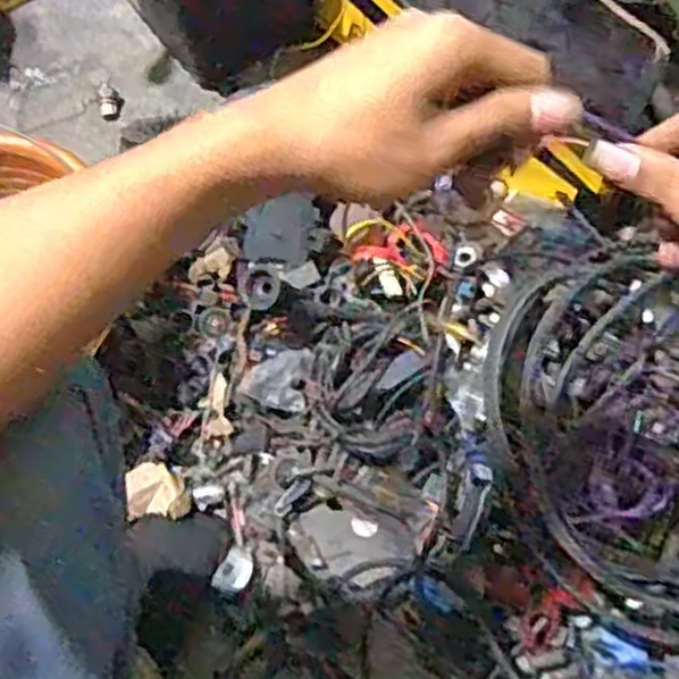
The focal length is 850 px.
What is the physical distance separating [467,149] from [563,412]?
458 millimetres

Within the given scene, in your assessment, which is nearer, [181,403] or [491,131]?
[491,131]

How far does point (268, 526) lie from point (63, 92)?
1.843 ft

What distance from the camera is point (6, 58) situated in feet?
3.314

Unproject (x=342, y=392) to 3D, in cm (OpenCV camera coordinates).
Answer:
(0.1, 4.3, 76.1)

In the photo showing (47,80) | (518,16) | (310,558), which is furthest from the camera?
(47,80)

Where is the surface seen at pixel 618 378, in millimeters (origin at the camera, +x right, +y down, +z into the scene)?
(235, 29, 765)

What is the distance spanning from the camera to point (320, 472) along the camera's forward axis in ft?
2.561

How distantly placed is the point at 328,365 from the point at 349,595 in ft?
0.633

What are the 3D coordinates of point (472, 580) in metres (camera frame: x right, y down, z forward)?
(0.107, 0.194, 0.756)

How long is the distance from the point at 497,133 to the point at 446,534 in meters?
0.482

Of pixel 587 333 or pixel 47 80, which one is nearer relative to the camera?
pixel 587 333

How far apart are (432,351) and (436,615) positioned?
0.706 feet

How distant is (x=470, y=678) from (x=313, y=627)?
13.1 cm

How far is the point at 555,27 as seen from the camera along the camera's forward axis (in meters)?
0.691

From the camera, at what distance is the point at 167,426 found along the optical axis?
2.631 feet

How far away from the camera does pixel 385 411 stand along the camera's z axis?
2.504ft

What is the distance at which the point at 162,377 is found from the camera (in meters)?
0.807

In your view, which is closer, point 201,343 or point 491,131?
point 491,131

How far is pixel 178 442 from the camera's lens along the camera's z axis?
0.803m

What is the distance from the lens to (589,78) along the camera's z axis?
0.696 meters

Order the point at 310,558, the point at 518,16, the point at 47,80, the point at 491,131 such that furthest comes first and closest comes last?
the point at 47,80 > the point at 310,558 > the point at 518,16 > the point at 491,131

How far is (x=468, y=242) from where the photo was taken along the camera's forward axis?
894mm
